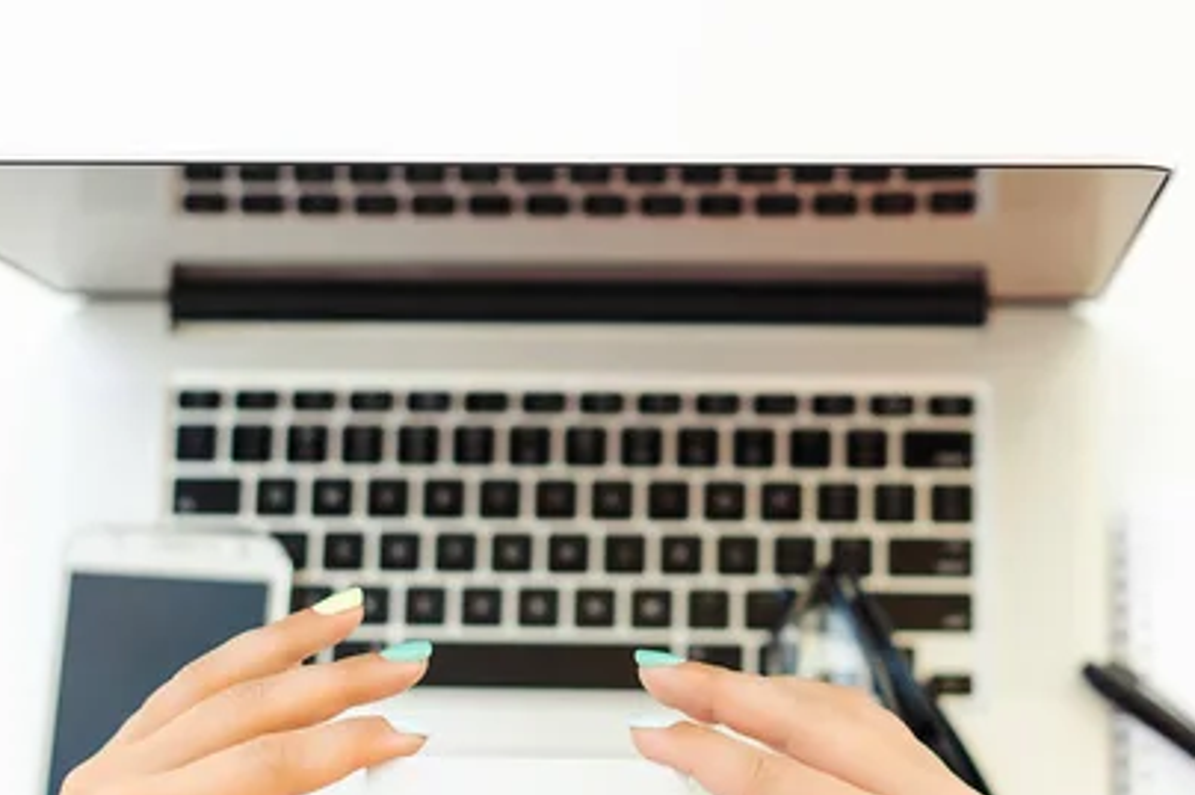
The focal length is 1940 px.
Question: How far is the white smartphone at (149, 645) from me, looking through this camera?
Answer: 61.9 centimetres, roughly.

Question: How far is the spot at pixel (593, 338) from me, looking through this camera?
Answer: Roughly 62.6 centimetres.

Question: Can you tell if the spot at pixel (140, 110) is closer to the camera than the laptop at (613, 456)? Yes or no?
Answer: Yes.

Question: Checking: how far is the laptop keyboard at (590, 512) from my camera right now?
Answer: The laptop keyboard at (590, 512) sits about 61.7 centimetres away.

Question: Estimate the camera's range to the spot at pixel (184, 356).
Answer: Around 63.0 centimetres.

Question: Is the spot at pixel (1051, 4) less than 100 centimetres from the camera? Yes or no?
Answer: Yes.

